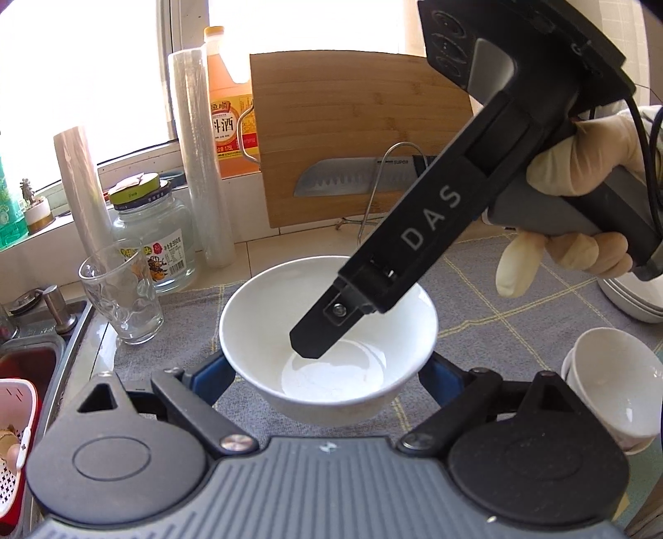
depth to the spot at pixel (208,141) (centimetres) = 34
more remote of the spot at pixel (151,183) and the spot at pixel (95,112) = spot at pixel (95,112)
closer: the spot at pixel (137,292) or the spot at pixel (522,458) = spot at pixel (522,458)
estimated depth of the spot at pixel (371,120) (centimetres) = 39
the spot at pixel (235,142) range from camera (centimetres) = 41
